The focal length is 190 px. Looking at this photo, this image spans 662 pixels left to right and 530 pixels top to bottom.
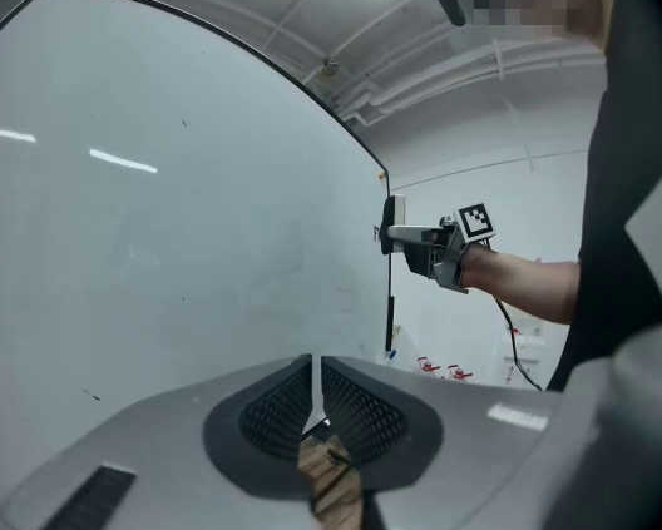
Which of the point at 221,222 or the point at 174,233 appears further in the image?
the point at 221,222

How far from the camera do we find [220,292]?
24.6cm

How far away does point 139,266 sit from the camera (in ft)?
0.527

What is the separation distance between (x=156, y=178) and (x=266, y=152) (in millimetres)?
201

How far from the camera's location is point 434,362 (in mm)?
1436

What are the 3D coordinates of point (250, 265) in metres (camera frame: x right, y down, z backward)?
(-0.130, 0.000, -0.288)

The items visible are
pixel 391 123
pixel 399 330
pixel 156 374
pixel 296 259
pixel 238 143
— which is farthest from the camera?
pixel 391 123

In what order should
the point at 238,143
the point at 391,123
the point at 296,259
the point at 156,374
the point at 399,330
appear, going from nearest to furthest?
the point at 156,374 → the point at 238,143 → the point at 296,259 → the point at 399,330 → the point at 391,123

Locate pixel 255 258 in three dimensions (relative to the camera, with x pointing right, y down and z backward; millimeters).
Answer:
(-124, -10, -296)

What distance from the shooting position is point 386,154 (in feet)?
6.770

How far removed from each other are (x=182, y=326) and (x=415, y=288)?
178.2 cm

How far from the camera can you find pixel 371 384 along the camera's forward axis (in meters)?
0.075

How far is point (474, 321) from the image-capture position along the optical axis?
127.7 centimetres

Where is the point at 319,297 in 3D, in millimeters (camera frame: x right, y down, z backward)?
(-27, 75, -426)

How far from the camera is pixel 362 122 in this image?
5.690 ft

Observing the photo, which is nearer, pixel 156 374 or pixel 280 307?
pixel 156 374

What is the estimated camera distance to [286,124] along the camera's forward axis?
0.349m

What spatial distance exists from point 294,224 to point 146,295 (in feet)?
0.907

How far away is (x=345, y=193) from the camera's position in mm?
531

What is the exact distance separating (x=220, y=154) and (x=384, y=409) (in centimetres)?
34.6

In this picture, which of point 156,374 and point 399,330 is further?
point 399,330

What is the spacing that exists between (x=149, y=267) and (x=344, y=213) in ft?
1.497

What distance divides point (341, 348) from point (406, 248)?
1.060ft
